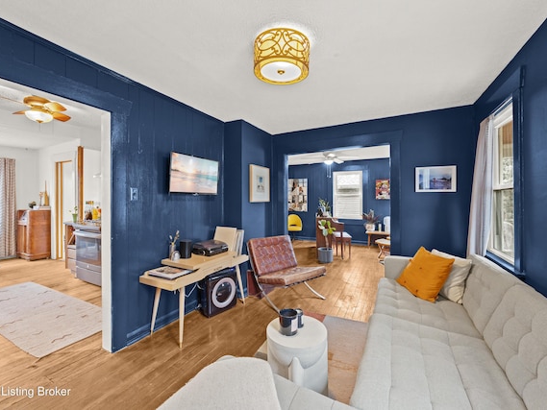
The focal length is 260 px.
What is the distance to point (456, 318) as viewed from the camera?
209 centimetres

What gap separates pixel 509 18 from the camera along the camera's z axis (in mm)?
1710

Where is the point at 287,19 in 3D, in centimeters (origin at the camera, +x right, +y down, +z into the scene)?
(9, -121, 168)

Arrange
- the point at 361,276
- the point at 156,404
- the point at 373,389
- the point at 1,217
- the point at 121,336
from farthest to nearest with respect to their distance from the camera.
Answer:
the point at 1,217 > the point at 361,276 > the point at 121,336 > the point at 156,404 > the point at 373,389

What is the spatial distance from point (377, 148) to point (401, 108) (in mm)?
2958

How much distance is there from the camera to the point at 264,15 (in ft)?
5.38

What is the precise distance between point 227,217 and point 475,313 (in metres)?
3.02

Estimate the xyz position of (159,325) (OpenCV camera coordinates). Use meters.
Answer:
(-1.28, 1.35, 2.86)

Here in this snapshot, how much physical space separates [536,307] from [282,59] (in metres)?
2.04

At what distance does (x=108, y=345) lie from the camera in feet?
7.85

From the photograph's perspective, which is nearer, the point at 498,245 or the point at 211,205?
the point at 498,245

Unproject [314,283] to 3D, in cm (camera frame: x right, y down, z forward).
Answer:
(69, 133, 434)

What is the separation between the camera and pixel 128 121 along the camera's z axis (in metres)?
2.55

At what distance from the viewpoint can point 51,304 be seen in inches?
133

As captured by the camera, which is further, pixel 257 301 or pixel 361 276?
pixel 361 276

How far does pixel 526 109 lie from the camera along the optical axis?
199 cm

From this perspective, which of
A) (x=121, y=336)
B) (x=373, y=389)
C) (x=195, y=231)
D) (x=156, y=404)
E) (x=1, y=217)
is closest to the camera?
(x=373, y=389)

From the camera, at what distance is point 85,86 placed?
215 cm

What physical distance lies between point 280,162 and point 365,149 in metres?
2.73

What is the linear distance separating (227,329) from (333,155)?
16.7ft

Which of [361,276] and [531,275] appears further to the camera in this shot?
[361,276]

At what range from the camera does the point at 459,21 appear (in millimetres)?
1732

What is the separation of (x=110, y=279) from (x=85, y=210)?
3576 millimetres
